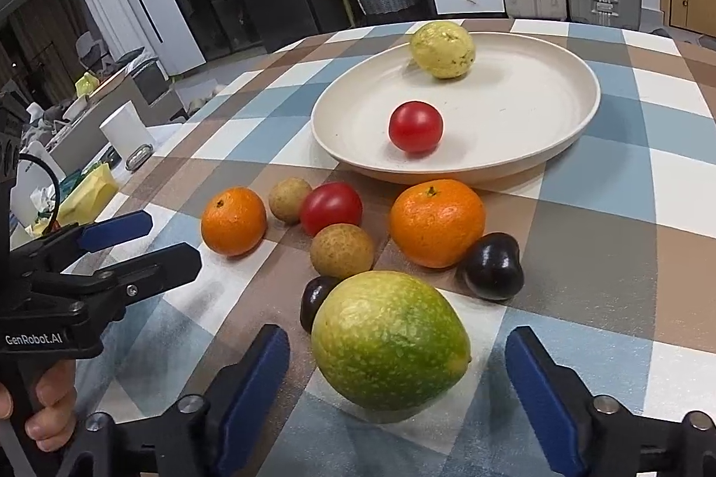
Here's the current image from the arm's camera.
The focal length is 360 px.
[INFO] the yellow-green round fruit near [390, 343] grasp width: 0.05 m.
[INFO] gripper opening for the red tomato near [416, 127]: 0.03 m.
[INFO] camera-to-yellow-green round fruit near [390, 343] distance: 0.10 m.
[INFO] distance camera to the white plate near [526, 98]: 0.24 m.
